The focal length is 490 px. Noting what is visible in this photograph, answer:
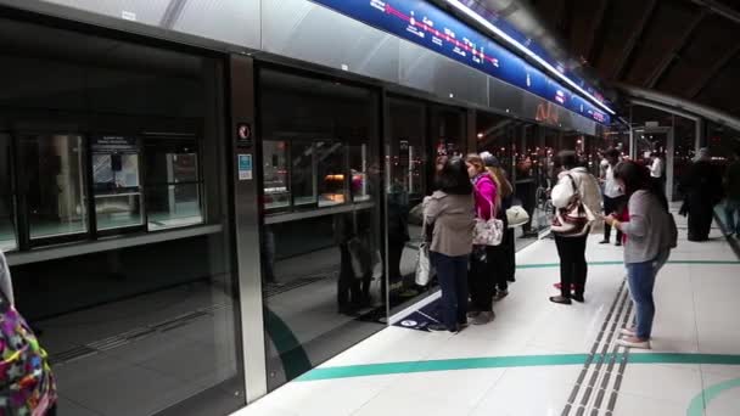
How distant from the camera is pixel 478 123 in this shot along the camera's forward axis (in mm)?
5734

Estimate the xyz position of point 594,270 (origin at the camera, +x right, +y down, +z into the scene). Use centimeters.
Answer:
(271, 76, 591)

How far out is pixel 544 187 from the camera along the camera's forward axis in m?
8.68

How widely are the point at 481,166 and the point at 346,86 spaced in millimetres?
1305

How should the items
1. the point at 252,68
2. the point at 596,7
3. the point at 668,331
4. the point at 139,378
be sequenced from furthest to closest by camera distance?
1. the point at 596,7
2. the point at 668,331
3. the point at 139,378
4. the point at 252,68

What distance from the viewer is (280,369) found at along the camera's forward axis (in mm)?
3031

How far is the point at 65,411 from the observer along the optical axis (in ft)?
9.02

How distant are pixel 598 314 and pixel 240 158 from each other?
3.33 metres

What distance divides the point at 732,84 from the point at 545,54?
37.2 feet

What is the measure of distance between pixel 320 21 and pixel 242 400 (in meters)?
2.22

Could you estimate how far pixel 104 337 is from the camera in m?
4.16

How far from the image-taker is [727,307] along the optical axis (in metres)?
4.36

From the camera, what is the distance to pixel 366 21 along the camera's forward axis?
10.4 feet

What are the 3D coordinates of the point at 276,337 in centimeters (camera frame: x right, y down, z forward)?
(-62, 87, 327)

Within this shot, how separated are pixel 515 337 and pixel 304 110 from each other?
3.91m

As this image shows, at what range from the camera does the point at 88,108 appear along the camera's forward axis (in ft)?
19.5

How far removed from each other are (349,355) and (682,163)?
1542 cm

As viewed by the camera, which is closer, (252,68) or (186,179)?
(252,68)

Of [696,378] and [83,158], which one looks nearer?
[696,378]

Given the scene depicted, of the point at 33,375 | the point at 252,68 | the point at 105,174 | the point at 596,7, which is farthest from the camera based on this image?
the point at 596,7

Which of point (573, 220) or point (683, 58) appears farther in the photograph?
point (683, 58)

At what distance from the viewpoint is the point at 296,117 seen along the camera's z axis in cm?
650

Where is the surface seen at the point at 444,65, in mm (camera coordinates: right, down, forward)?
(668, -1276, 4371)
